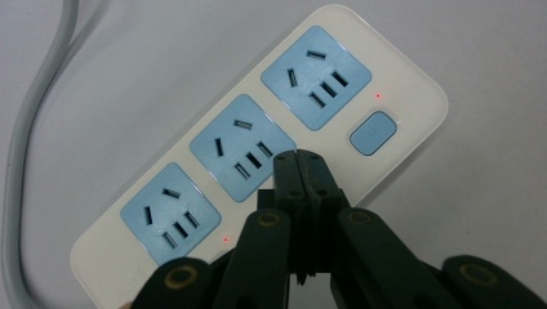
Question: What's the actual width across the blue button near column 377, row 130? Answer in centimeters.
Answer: 1.1 centimeters wide.

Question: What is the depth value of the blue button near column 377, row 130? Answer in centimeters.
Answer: Around 11.1 centimeters.

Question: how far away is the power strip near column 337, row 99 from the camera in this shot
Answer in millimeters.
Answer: Approximately 115 millimeters.

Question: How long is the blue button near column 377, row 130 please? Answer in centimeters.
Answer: 1.8 centimeters or so.

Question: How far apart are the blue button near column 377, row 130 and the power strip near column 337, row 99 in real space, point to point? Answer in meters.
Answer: About 0.020 meters, straight-line.

